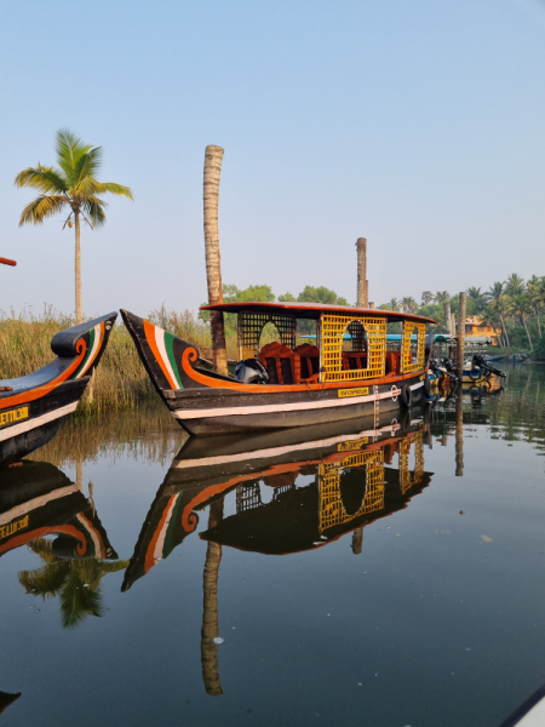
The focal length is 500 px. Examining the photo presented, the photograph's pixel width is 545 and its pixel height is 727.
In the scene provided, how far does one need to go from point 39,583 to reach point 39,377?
407cm

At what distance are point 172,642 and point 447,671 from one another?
156cm

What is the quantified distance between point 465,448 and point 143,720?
7187 millimetres

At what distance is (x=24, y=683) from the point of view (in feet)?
8.60

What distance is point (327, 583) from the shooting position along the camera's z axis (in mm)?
3678

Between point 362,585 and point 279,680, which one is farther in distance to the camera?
point 362,585

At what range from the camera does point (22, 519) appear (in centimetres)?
509

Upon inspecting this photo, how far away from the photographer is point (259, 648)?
114 inches

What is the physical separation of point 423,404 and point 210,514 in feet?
35.3

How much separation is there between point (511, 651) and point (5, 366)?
10714mm

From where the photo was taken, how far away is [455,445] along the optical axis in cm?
870

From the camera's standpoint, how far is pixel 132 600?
345 cm

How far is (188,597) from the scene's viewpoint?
137 inches

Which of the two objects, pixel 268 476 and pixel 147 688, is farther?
pixel 268 476

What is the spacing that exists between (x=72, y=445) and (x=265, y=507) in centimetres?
449

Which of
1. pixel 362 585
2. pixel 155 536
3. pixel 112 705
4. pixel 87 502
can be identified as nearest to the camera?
pixel 112 705

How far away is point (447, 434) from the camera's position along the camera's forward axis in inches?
386

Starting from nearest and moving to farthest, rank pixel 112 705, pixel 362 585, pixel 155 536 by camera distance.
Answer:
pixel 112 705, pixel 362 585, pixel 155 536

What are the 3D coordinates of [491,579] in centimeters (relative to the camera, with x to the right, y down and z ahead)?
(164, 162, 372)

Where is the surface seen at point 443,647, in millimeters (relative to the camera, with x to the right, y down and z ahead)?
(996, 1650, 2887)

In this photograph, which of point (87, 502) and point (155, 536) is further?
point (87, 502)

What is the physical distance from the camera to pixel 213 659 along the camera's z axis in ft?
9.23

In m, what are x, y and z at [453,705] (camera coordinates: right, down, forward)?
(0.88, 1.67, 2.42)
